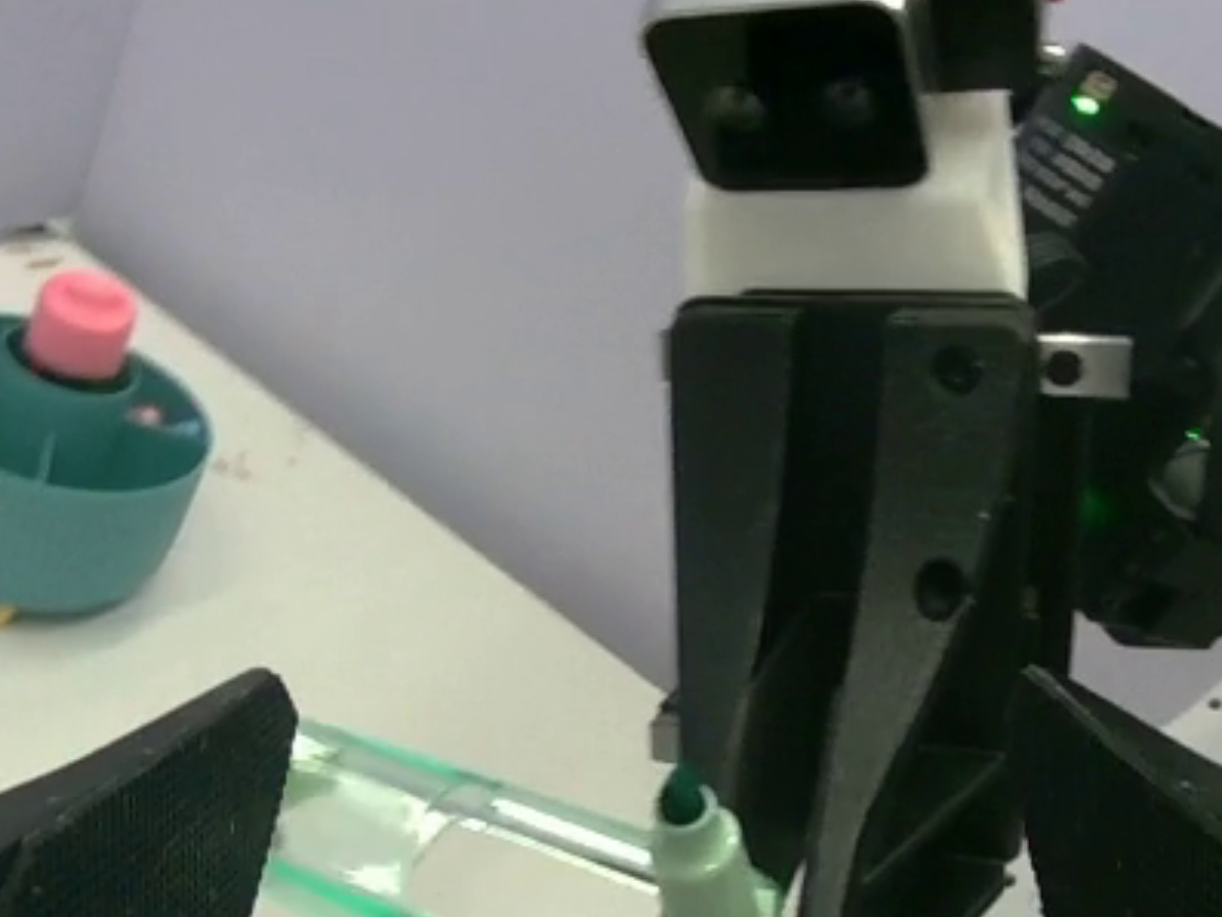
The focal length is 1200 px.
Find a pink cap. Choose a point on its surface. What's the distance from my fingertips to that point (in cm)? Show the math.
Where the fingertips would meet: at (635, 758), depth ≈ 14.8 cm
Pink cap: at (84, 312), depth ≈ 55.0 cm
Ahead = object depth - fingertip depth = 55.0 - 14.8 = 40.2 cm
Right of the fingertips ≈ -27.7 cm
Down from the fingertips ≈ -13.9 cm
Straight-line distance = √(ahead² + right² + down²) = √(40.2² + (-27.7)² + (-13.9)²) = 50.8 cm
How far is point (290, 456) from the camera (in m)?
0.82
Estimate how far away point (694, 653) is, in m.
0.18
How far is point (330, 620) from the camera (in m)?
0.71
